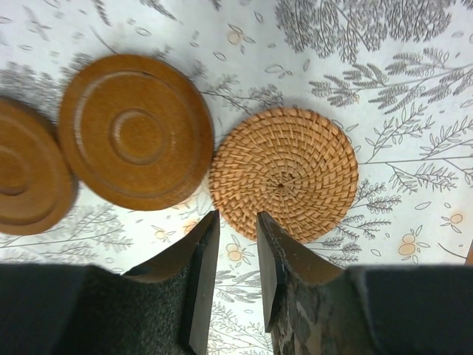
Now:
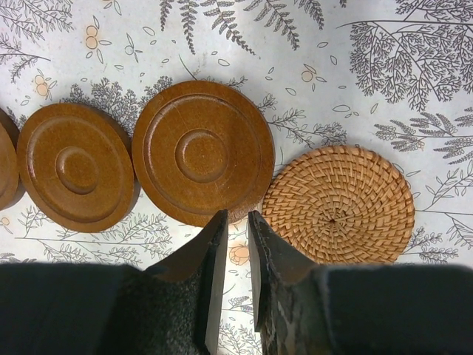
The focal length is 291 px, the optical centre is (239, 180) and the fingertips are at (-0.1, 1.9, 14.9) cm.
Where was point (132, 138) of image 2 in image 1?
[58, 126]
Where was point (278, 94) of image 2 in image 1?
[208, 61]
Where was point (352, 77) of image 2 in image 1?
[280, 34]
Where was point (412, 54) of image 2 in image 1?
[337, 4]
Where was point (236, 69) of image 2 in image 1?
[159, 37]
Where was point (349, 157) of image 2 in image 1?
[287, 118]
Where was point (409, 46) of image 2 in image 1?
out of view
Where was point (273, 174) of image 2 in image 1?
[214, 146]
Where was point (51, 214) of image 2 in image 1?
out of view
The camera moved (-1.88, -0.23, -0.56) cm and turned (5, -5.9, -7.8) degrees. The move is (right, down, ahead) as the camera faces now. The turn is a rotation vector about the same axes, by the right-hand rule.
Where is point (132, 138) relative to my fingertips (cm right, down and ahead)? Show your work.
Match in image 1: (58, 126)
Lens distortion: small, but the point shifts too little to triangulate reliably
Estimated depth ≈ 21.9 cm
Right of the camera = (x − centre x) × depth / focal length = (132 − 239) × 21.9 / 291 = -8.1 cm
Down from the camera = (y − centre y) × depth / focal length = (138 − 180) × 21.9 / 291 = -3.2 cm
From the fingertips = (right, down, depth) − fingertips = (-8.1, -3.2, 21.9) − (-0.1, 1.9, 14.9) = (-8.0, -5.1, 7.0) cm
Would closing now pinch that exact spot? no
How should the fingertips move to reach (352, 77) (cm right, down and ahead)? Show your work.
Match in image 1: (280, 34)
Lens distortion: small
Corrected for the turn = (280, 34) rotated by (-5, 5.9, 7.8) degrees = (327, 70)
Shift in x = 327 − 352 = -25 px
Pixels from centre = 327 − 239 = 88 px
Depth = (focal length × move right − pixels from centre × move ahead) / shift = (291 × (-1.88) − 88 × (-0.56)) / (-25) = (-547.08 − (-49.28)) / (-25) = -497.8 / (-25) = 19.9 cm
Right of the camera ≈ 7.8 cm
Down from the camera ≈ -7.2 cm
From the fingertips = (right, down, depth) − fingertips = (7.8, -7.2, 19.9) − (-0.1, 1.9, 14.9) = (7.9, -9.1, 5.0) cm
Would closing now pinch that exact spot? no
